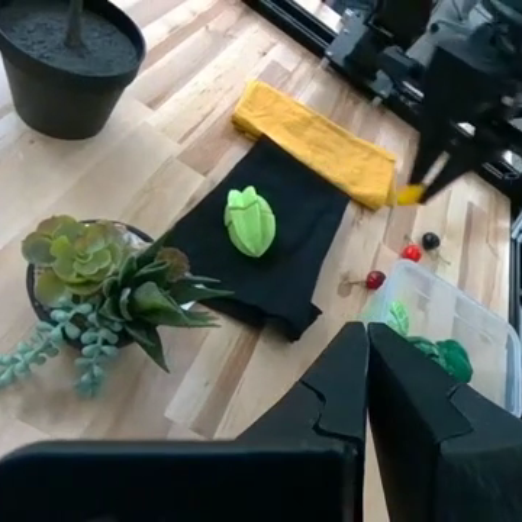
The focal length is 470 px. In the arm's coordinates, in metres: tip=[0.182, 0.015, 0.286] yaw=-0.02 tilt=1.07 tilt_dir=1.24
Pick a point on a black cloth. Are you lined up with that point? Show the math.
Black cloth: at (286, 247)
Spot straight below the gripper: (130, 519)
Gap right in the image ≈ 0.097 m
Gap up in the image ≈ 0.271 m
Image right, in the arm's axes = (cos(yaw), sin(yaw)) = (cos(-0.02), sin(-0.02)) = (1.000, -0.020)
Image up, in the arm's axes = (-sin(yaw), cos(yaw)) = (0.020, 1.000)
Move = gap right × image right + gap up × image up = 0.097 × (1.000, -0.020) + 0.271 × (0.020, 1.000) = (0.102, 0.269) m
Goal = tip + move = (0.182, 0.015) + (0.102, 0.269) = (0.284, 0.284) m
Length of the move = √(0.102² + 0.269²) = 0.288 m
Lined up (within 0.02 m)? 0.288 ≥ 0.02, so no
